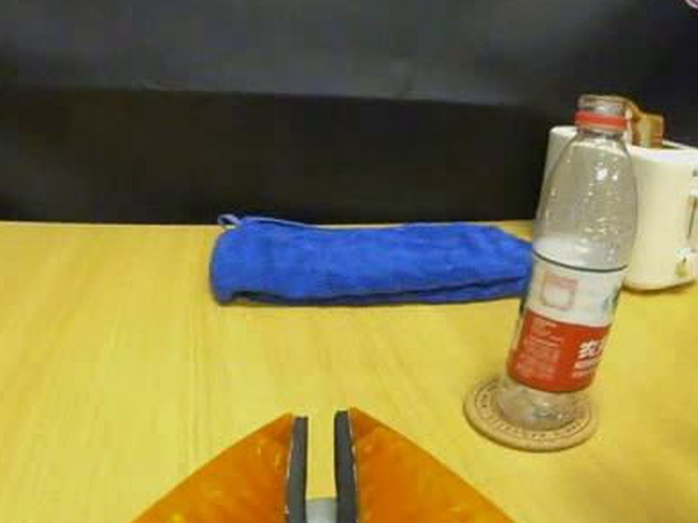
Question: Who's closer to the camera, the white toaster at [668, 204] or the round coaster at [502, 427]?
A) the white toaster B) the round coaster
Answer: B

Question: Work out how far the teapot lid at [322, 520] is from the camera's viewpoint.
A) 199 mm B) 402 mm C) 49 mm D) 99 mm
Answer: D

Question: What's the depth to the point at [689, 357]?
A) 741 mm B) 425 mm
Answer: B

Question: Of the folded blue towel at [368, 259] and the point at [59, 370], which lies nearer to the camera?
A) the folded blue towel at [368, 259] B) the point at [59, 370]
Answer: B

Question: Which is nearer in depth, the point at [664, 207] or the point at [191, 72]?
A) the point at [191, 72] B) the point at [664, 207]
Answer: B

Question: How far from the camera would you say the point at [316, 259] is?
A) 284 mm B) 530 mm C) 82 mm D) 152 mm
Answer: B

